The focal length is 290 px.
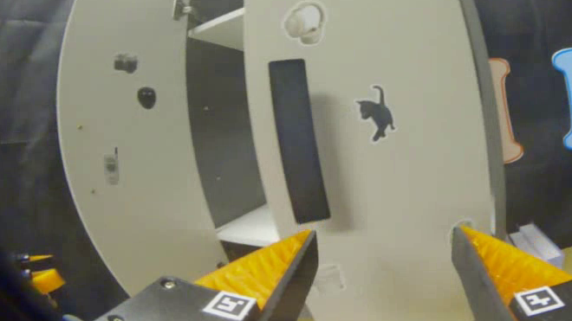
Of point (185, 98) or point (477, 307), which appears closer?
point (477, 307)

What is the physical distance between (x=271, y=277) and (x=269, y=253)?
0.024m

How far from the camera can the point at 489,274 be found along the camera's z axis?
8.7 cm

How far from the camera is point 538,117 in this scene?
0.432m

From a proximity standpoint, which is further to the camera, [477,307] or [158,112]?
[158,112]

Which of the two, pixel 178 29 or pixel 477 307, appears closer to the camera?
pixel 477 307

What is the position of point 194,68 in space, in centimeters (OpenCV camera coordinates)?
(-22.3, -21.9, 58.3)

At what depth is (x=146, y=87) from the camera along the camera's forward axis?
0.470 m

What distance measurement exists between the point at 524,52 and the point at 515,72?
6.5 cm

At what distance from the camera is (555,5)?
32.0 cm

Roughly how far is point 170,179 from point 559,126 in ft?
2.852

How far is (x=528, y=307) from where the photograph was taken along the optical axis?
55 mm

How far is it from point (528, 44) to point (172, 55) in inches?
31.95

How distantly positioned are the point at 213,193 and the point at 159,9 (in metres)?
0.458

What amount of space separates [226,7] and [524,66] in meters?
0.778

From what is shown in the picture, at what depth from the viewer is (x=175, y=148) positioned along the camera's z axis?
537 mm

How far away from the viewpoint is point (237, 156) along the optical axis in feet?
2.288

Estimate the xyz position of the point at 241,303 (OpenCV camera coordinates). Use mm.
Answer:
(-22, 61, 93)

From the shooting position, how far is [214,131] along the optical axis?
641 millimetres

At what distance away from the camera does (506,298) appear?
69 millimetres

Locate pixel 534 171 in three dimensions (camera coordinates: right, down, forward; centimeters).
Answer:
(57.9, 5.9, 46.9)
